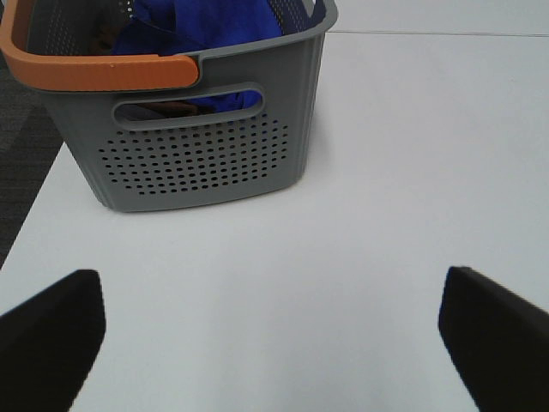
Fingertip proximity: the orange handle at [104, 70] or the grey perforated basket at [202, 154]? orange handle
